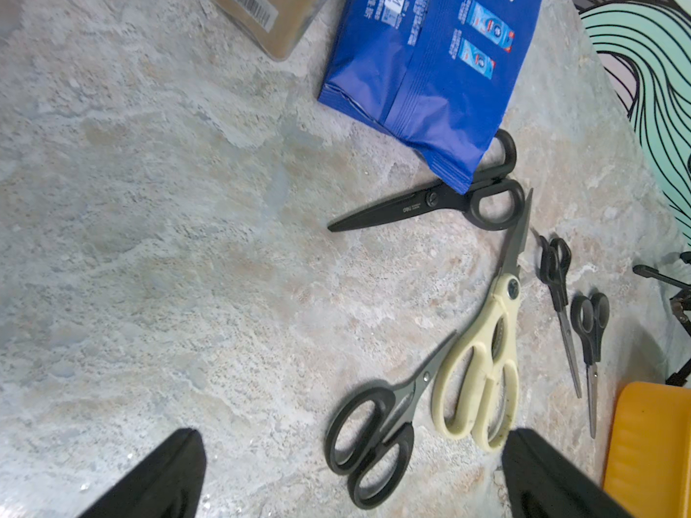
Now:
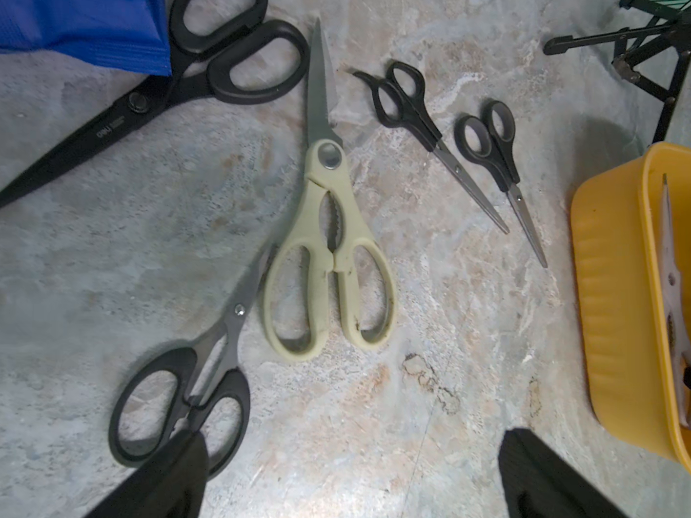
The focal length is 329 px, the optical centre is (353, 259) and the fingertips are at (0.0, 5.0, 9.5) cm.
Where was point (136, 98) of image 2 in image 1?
[434, 197]
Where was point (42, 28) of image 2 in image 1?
[415, 133]
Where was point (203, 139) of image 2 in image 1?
[446, 237]
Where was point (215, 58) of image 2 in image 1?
[479, 190]
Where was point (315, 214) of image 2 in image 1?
[492, 328]
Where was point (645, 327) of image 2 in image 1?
out of view
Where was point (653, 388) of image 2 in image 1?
out of view
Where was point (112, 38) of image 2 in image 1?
[447, 158]
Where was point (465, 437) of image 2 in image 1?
out of view
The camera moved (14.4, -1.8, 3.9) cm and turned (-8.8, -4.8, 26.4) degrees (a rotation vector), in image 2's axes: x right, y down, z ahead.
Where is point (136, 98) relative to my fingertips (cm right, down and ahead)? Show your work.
Same point in image 1: (434, 197)
Lens distortion: small
With the camera's turn undone = (434, 197) rotated by (8.8, 4.8, -26.4) degrees = (417, 104)
Shift in x = 417 - 136 = 281 px
Pixels from centre = 417 - 353 = 64 px
Depth = (focal length * move right - pixels from centre * move ahead) / shift = (329 * 14.4 - 64 * 3.9) / 281 = (4737.6 - 249.6) / 281 = 4488 / 281 = 16.0 cm
Right of the camera ~ -10.6 cm
Down from the camera ~ -7.4 cm
Offset = (right, down, depth) - fingertips = (-10.6, -7.4, 16.0) - (0.0, 5.0, 9.5) = (-10.6, -12.4, 6.5) cm
Is that point where the fingertips would close? no
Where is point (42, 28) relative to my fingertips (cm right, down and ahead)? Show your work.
Same point in image 1: (415, 133)
Lens distortion: small
With the camera's turn undone = (415, 133) rotated by (8.8, 4.8, -26.4) degrees = (368, 48)
Shift in x = 368 - 42 = 326 px
Pixels from centre = 368 - 353 = 15 px
Depth = (focal length * move right - pixels from centre * move ahead) / shift = (329 * 14.4 - 15 * 3.9) / 326 = (4737.6 - 58.5) / 326 = 4679.1 / 326 = 14.4 cm
Right of the camera ~ -13.7 cm
Down from the camera ~ -9.6 cm
Offset = (right, down, depth) - fingertips = (-13.7, -9.6, 14.4) - (0.0, 5.0, 9.5) = (-13.7, -14.6, 4.9) cm
Is that point where the fingertips would close? no
